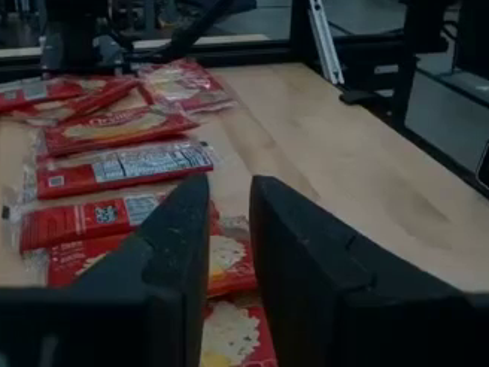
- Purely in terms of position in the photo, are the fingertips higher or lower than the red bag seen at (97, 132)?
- Lower.
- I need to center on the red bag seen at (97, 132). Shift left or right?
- Left.
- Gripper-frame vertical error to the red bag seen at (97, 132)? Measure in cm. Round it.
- Down 14 cm.
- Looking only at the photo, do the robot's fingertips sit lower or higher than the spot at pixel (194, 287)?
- Higher.
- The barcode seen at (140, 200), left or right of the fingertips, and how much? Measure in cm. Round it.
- Left 5 cm.
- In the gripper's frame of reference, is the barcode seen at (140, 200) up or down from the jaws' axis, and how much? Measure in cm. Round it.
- Down 15 cm.
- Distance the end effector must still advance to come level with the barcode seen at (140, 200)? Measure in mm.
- 263 mm.
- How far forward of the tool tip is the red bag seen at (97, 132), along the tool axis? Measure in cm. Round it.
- 39 cm.
